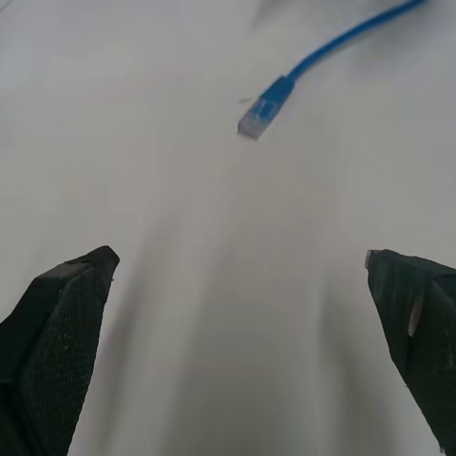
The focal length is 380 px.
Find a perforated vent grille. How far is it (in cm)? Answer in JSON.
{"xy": [56, 372], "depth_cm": 6.7}
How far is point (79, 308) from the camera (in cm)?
7.8
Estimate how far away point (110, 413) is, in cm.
12.8
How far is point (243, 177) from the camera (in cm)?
17.4
